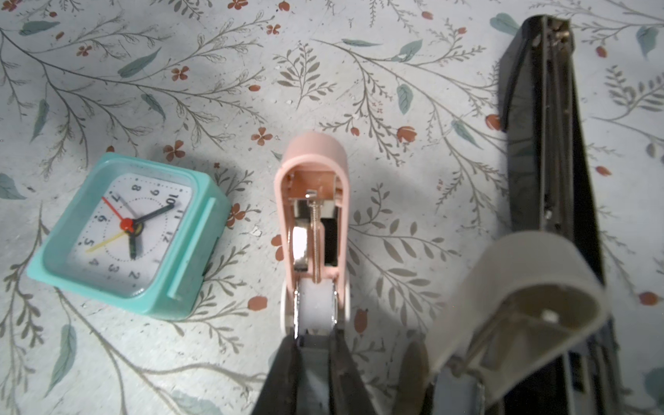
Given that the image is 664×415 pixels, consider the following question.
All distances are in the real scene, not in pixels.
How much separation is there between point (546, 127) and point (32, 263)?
23.1 centimetres

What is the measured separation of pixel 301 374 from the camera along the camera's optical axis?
98mm

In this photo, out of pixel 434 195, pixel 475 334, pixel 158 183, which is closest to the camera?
pixel 475 334

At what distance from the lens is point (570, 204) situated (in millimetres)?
115

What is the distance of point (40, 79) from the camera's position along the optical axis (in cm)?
17.6

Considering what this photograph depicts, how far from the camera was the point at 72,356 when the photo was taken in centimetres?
11.3

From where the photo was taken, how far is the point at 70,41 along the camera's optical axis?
19.0 cm

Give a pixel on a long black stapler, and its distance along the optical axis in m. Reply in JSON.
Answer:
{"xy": [547, 138], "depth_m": 0.127}

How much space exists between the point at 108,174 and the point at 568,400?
0.641 ft

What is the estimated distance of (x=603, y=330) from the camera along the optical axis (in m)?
0.10

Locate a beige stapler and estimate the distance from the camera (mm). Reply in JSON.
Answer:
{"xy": [520, 298], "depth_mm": 66}

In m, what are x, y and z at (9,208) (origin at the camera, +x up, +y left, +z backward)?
(-0.001, 0.190, -0.139)

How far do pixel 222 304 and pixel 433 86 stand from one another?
17.4 centimetres

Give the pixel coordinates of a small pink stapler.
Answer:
(313,217)

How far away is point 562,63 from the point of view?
14.1cm

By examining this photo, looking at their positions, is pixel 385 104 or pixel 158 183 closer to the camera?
pixel 158 183

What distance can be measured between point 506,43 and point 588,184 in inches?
4.68

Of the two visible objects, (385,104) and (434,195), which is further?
(385,104)

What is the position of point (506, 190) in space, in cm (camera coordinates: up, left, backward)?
(0.9, -9.3, -14.6)

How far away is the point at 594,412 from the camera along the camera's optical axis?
0.290 ft
